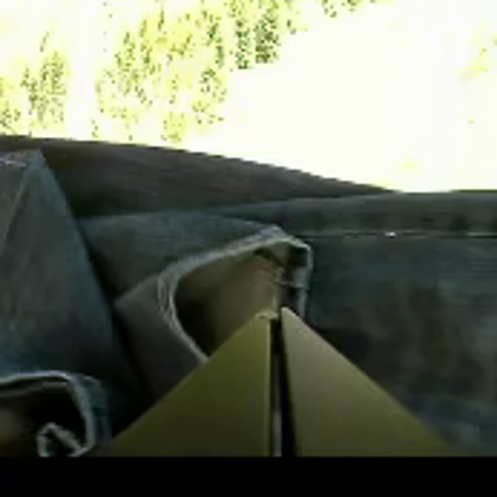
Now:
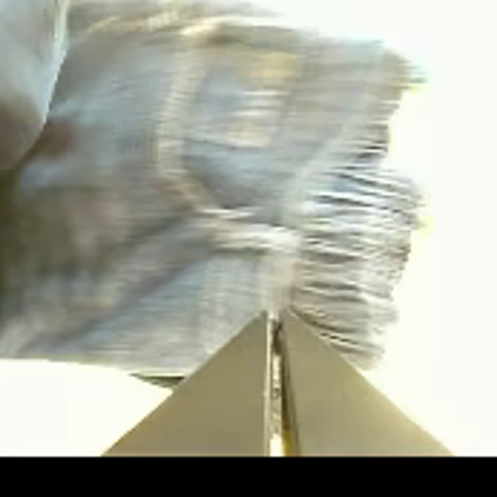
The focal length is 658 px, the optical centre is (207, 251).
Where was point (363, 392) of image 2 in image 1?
on the gripper
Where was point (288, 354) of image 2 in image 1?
moved
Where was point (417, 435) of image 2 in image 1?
on the gripper
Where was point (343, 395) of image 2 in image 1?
on the gripper
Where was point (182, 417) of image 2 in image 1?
on the gripper
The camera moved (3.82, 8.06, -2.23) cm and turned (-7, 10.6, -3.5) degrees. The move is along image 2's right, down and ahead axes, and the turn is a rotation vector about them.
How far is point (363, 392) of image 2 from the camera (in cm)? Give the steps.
Same point in image 1: it moves with the camera, so can't triangulate
Depth by eye ≈ 11.7 cm
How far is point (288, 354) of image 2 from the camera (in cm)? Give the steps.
Same point in image 1: it moved, so can't triangulate
Depth by eye ≈ 13.4 cm
